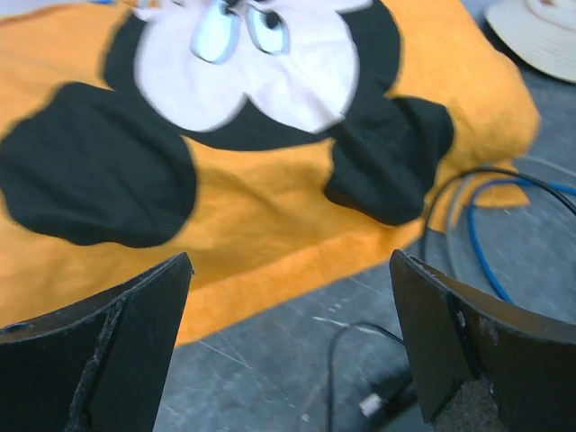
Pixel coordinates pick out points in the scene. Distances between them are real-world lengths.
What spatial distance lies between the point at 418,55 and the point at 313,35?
0.10 meters

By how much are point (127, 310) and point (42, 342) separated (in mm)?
31

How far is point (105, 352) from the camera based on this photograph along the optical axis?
82 millimetres

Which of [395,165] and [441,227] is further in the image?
[441,227]

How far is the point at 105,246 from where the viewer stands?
256mm

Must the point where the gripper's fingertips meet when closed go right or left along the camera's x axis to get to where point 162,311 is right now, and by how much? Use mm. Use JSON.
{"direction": "left", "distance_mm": 41}

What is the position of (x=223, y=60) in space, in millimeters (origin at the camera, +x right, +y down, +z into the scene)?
(-57, -130, 290)

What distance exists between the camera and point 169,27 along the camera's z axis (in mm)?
309

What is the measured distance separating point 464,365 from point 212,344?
285mm

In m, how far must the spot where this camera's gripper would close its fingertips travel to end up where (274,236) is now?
0.18

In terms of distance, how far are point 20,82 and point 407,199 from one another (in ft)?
1.13

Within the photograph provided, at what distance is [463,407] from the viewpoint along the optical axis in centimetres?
8.6

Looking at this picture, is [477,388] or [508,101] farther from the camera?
[508,101]

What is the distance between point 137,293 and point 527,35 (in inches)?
26.42

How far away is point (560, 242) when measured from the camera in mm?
384

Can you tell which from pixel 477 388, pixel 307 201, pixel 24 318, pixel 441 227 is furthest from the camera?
pixel 441 227

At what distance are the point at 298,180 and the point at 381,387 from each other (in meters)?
0.19

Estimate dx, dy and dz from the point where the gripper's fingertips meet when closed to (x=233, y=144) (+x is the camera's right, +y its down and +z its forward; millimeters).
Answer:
(-44, -75, 121)

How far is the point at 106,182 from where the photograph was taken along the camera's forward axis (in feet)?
0.81

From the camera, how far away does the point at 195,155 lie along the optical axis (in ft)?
0.85

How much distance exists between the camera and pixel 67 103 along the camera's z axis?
25.7 cm

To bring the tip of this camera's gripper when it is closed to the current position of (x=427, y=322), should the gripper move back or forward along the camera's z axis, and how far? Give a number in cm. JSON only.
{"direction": "back", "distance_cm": 4.0}

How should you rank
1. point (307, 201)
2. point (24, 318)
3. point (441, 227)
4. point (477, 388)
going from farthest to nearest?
point (441, 227) → point (307, 201) → point (24, 318) → point (477, 388)

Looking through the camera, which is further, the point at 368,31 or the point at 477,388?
the point at 368,31

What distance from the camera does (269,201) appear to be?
11.52 inches

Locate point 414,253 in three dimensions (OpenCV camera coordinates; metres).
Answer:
(0.131, 0.039, 0.380)

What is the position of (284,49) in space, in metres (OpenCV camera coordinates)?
(-0.007, -0.144, 0.301)
